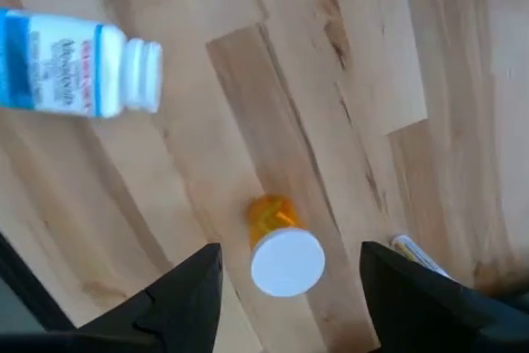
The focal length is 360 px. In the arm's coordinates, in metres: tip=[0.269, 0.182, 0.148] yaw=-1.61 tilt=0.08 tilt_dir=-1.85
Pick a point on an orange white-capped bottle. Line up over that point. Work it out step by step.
Orange white-capped bottle: at (278, 245)
Where the gripper would land: (259, 140)
Gap right in the picture ≈ 0.007 m
Gap up in the picture ≈ -0.046 m
Picture right, in the arm's axes = (cos(yaw), sin(yaw)) = (cos(-1.61), sin(-1.61)) = (-0.039, -0.999)
Picture up, in the arm's axes = (-sin(yaw), cos(yaw)) = (0.999, -0.039)
Move = gap right · picture right + gap up · picture up = 0.007 · (-0.039, -0.999) + (-0.046) · (0.999, -0.039) = (-0.046, -0.005) m
New position = tip + move = (0.269, 0.182) + (-0.046, -0.005) = (0.223, 0.177) m
Length of the move = √((-0.046)² + (-0.005)²) = 0.046 m
Lined up to begin with (within 0.02 m)? 0.046 ≥ 0.02, so no
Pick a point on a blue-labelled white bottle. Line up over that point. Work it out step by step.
Blue-labelled white bottle: at (66, 76)
Where the gripper would land: (259, 140)
Gap right in the picture ≈ -0.103 m
Gap up in the picture ≈ 0.046 m
Picture right, in the arm's axes = (cos(yaw), sin(yaw)) = (cos(-1.61), sin(-1.61)) = (-0.039, -0.999)
Picture up, in the arm's axes = (-sin(yaw), cos(yaw)) = (0.999, -0.039)
Move = gap right · picture right + gap up · picture up = -0.103 · (-0.039, -0.999) + 0.046 · (0.999, -0.039) = (0.050, 0.101) m
New position = tip + move = (0.269, 0.182) + (0.050, 0.101) = (0.319, 0.283) m
Length of the move = √(0.050² + 0.101²) = 0.113 m
Lined up to begin with (within 0.02 m)? 0.113 ≥ 0.02, so no
